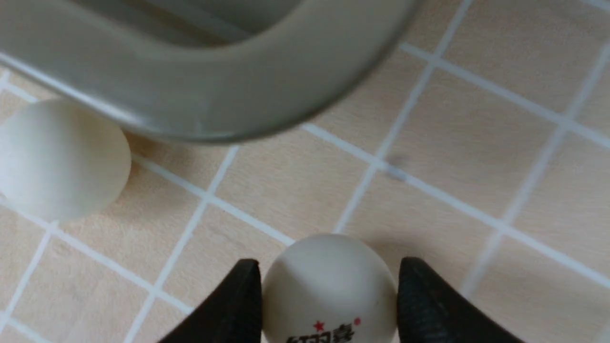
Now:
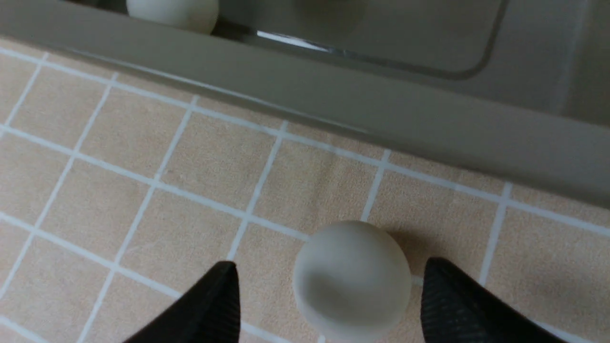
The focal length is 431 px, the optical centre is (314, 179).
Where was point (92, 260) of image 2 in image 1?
out of view
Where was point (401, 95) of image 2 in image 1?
moved
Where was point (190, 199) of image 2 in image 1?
out of view
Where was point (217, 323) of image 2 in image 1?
on the gripper
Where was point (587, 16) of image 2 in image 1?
out of view
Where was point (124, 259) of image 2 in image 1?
out of view
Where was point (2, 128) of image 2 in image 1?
out of view
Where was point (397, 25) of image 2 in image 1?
out of view
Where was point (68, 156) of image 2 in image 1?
out of view
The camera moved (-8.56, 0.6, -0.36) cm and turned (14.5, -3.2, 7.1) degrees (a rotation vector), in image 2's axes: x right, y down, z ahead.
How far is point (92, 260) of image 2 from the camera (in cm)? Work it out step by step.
In image 1: out of view, so can't triangulate
Depth by eye ≈ 19.1 cm
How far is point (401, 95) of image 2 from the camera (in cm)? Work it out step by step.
In image 1: it moved, so can't triangulate
Depth by eye ≈ 9.0 cm
